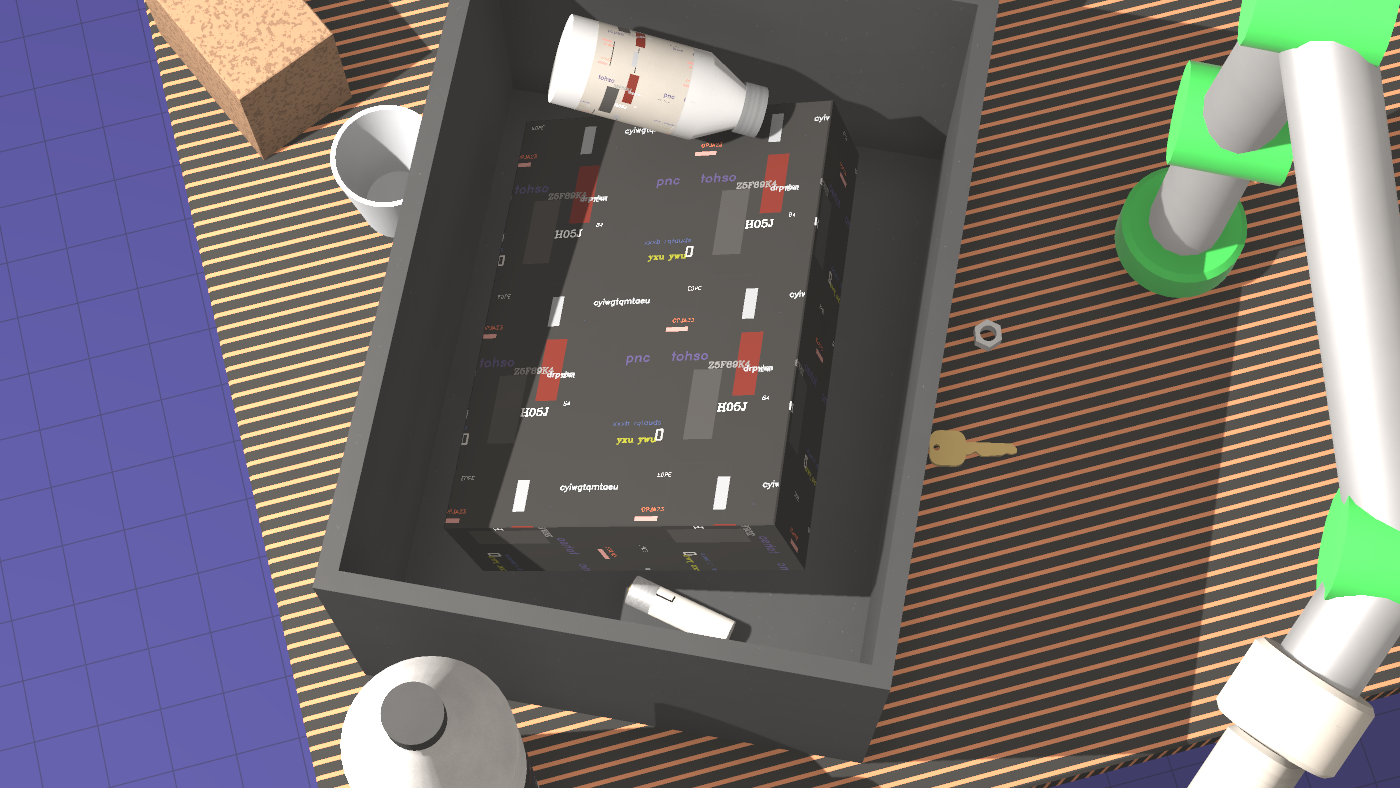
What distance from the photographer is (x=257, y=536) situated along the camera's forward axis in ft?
7.86

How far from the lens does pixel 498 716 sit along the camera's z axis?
4.082 feet

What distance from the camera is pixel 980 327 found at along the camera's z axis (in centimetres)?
156.0

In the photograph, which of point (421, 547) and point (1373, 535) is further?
point (421, 547)

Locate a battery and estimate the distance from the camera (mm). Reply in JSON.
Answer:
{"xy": [677, 610], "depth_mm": 1491}

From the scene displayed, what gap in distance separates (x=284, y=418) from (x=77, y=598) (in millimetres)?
909

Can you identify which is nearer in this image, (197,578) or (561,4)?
(561,4)

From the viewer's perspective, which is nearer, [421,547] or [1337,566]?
[1337,566]

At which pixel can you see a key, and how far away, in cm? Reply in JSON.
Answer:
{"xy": [961, 448], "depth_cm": 154.1}

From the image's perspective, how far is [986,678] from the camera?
1500mm

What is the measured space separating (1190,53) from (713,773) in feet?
1.84

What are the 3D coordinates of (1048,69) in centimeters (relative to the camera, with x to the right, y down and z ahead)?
(22.5, -20.9, 162.3)

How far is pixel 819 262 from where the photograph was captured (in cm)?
143.3

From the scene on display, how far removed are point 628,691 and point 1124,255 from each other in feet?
1.40

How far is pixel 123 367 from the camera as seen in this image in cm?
244.7

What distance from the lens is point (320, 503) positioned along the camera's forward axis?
1532mm

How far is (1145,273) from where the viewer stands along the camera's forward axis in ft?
5.10

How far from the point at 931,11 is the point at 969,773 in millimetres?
445

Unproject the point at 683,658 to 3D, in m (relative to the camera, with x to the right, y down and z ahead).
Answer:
(-0.008, 0.136, 1.292)
